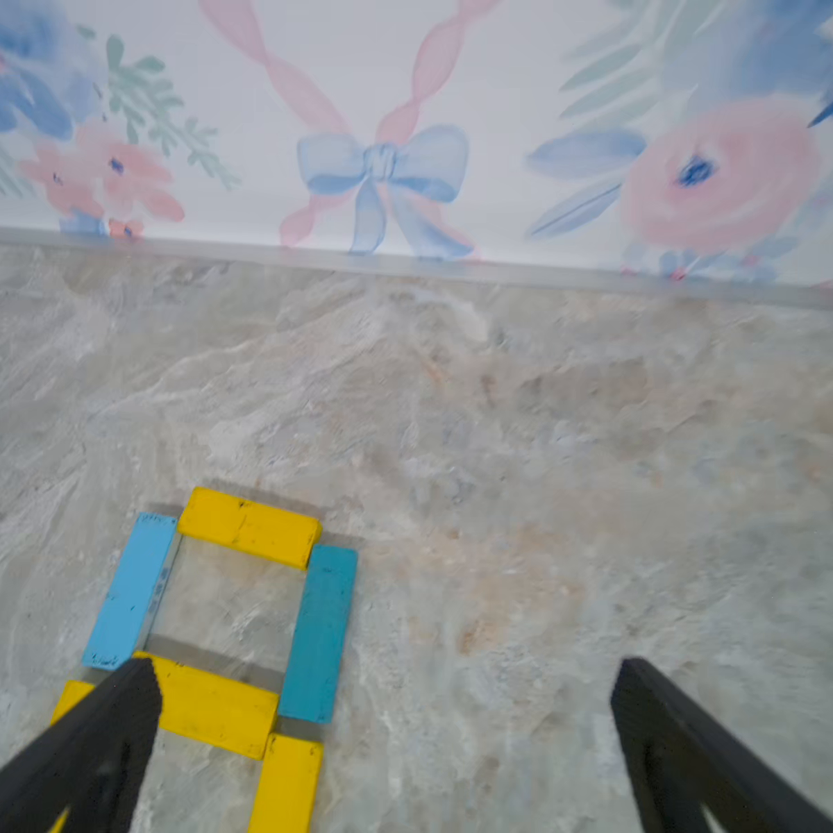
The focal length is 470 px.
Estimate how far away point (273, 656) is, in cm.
28.5
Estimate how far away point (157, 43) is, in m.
0.342
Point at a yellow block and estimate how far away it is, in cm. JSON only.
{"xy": [250, 527], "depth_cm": 30.6}
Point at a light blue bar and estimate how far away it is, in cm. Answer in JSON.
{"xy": [130, 605], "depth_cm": 28.4}
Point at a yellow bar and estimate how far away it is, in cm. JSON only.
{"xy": [214, 709], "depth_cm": 25.8}
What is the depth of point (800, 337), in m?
0.397
